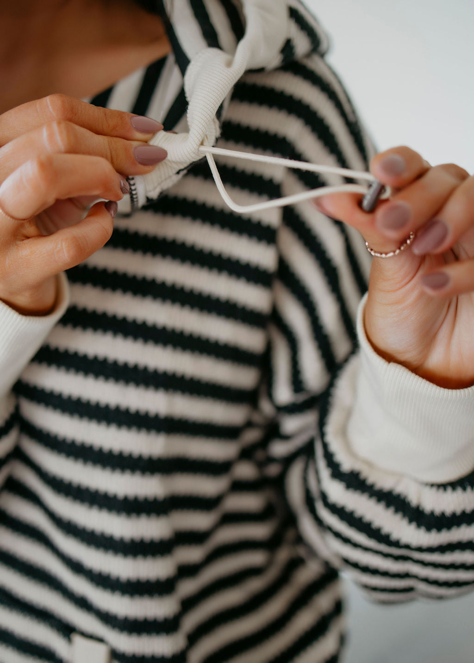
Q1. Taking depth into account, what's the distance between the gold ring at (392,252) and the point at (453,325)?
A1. That's roughly 5.9 centimeters.

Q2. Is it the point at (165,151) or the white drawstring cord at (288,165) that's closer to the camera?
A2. The closer one is the white drawstring cord at (288,165).

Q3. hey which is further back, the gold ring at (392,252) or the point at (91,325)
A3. That would be the point at (91,325).

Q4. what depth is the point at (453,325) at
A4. 25.7 centimeters, roughly.

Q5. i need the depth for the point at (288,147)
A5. Depth: 31.7 centimeters.

